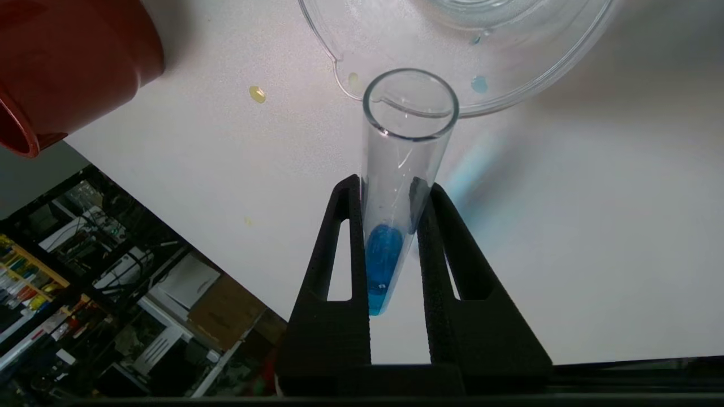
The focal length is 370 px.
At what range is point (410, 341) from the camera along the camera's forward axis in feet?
1.06

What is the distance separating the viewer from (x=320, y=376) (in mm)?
68

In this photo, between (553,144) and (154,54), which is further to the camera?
(154,54)

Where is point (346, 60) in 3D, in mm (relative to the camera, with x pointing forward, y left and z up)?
(171, 6, 66)

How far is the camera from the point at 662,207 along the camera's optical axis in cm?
14.3

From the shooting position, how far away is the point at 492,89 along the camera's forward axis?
5.76 inches

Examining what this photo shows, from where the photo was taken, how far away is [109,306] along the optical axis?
1693 millimetres

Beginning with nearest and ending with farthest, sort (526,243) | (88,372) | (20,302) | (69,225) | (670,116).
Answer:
(670,116)
(526,243)
(20,302)
(88,372)
(69,225)

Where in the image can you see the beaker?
[538,62]

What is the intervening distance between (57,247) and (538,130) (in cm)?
293.6

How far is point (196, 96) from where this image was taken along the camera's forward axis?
24.5cm

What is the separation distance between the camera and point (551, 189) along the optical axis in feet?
0.53

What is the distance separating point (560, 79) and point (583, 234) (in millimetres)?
76

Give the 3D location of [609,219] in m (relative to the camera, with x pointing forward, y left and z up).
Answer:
(0.157, -0.109, -0.008)

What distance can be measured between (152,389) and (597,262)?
111.41 inches

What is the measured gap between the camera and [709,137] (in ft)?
0.40

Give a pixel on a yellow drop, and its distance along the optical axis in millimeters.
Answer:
(257, 94), 214 millimeters

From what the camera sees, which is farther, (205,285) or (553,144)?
(205,285)

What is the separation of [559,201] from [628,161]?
1.27 inches
